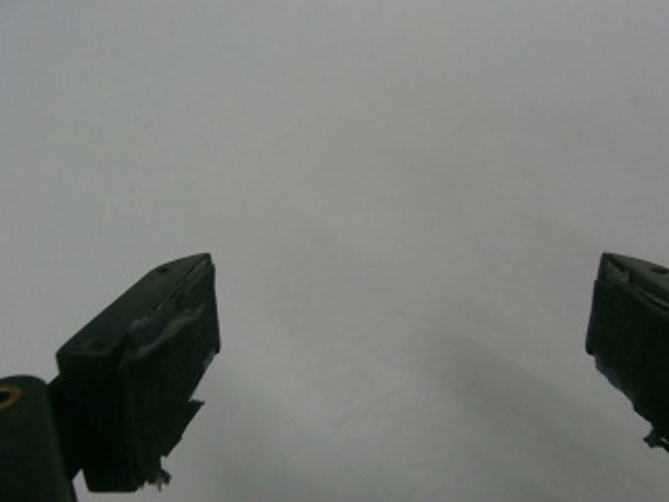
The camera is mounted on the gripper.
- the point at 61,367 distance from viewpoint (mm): 65
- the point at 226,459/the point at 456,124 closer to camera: point at 226,459
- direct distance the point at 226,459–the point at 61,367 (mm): 102
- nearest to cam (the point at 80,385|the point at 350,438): point at 80,385
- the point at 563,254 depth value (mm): 157
